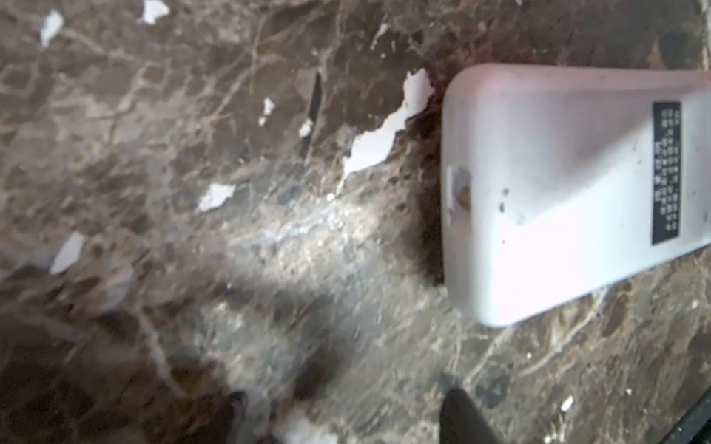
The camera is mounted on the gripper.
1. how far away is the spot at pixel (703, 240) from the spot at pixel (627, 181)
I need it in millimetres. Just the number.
48
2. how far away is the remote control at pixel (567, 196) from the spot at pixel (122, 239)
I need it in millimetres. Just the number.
97
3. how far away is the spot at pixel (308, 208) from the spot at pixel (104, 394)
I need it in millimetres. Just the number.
48
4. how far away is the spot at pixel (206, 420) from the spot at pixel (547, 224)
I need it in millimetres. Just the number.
83
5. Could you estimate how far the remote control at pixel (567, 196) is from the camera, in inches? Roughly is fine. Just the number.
5
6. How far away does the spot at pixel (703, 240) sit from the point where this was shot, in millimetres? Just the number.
161
